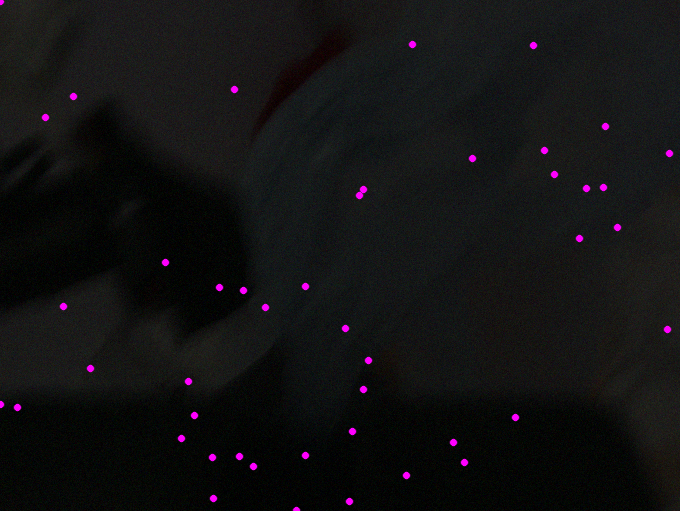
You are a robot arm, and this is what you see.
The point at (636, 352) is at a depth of 46.7 centimetres.
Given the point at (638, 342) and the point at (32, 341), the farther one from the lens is the point at (32, 341).
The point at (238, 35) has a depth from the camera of 80.9 centimetres.
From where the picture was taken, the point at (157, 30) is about 70.0 centimetres away.
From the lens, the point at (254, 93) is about 87.9 centimetres away.
